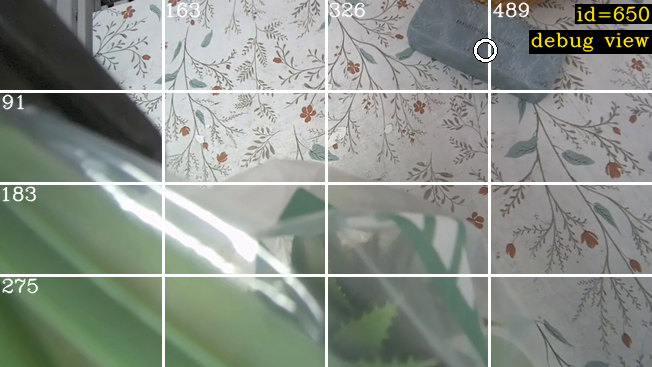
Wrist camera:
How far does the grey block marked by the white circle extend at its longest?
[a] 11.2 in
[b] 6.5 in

[b] 6.5 in

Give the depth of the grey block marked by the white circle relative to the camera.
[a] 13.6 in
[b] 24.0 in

[a] 13.6 in

